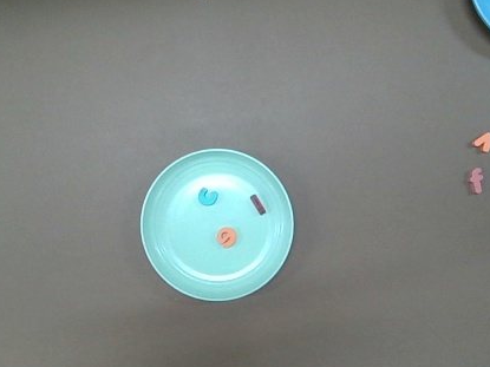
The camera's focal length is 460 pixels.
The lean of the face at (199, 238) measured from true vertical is 88°.
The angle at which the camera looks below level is 87°.
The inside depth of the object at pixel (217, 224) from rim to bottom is 0.7 in.
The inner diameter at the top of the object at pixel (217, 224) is 7.3 in.
